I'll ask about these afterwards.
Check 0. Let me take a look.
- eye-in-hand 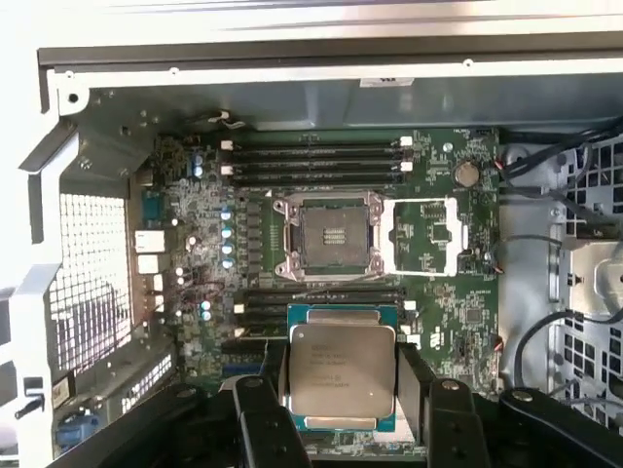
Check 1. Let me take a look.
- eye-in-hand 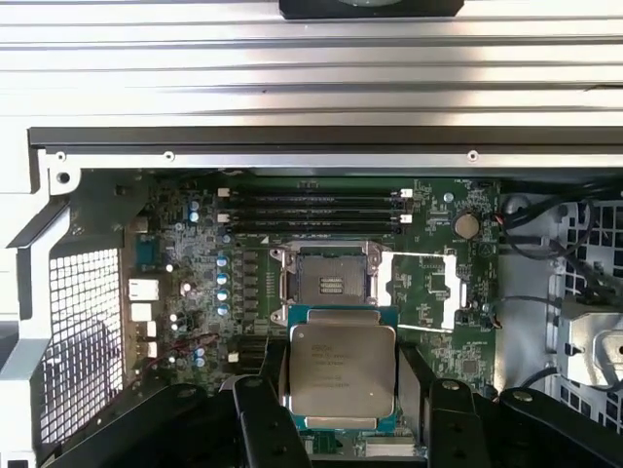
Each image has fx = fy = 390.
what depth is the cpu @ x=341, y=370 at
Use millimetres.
157 mm

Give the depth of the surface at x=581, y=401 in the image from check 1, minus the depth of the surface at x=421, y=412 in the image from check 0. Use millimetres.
199 mm

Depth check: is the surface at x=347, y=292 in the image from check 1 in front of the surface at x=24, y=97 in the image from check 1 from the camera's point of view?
no

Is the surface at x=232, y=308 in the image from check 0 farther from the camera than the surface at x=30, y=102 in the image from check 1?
yes

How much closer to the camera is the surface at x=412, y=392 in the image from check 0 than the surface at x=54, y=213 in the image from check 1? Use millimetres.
63 mm

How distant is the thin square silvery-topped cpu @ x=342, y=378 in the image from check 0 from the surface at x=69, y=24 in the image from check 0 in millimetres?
203 mm

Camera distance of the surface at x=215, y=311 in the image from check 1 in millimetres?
330 mm

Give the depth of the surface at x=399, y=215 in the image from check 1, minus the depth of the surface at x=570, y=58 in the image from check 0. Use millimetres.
139 mm

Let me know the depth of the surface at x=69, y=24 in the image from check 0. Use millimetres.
179 mm

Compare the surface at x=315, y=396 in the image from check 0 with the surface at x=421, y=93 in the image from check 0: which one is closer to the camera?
the surface at x=315, y=396 in the image from check 0

